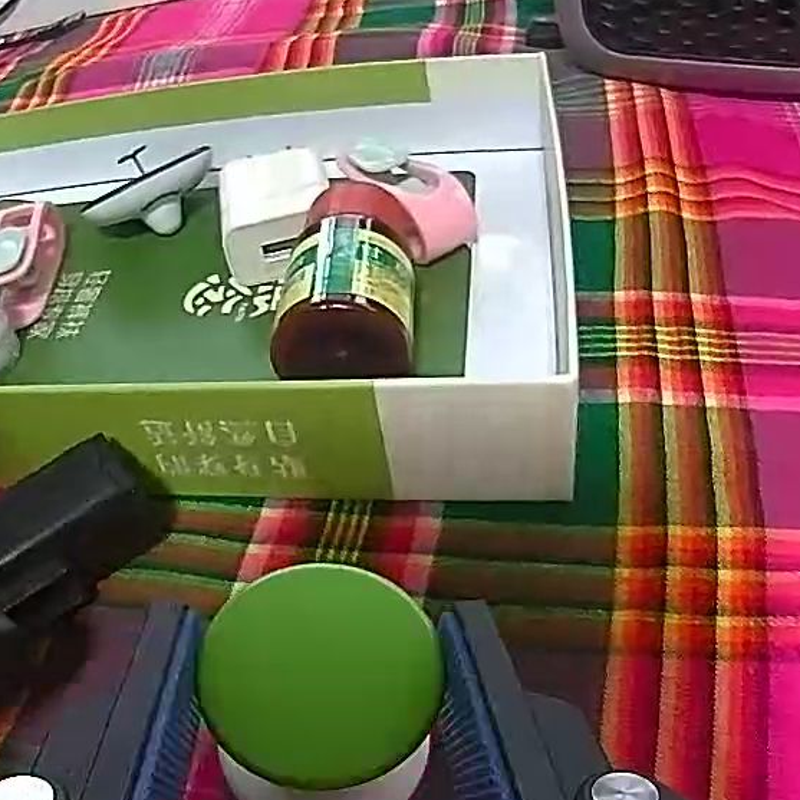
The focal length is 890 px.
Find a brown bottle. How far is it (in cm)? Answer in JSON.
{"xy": [343, 308], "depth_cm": 18.7}
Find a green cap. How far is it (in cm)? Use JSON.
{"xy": [319, 671], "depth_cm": 11.3}
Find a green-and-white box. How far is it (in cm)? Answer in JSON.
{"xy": [487, 431], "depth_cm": 16.6}
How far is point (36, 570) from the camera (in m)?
0.163
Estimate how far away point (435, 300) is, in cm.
22.9
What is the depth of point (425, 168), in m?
0.238
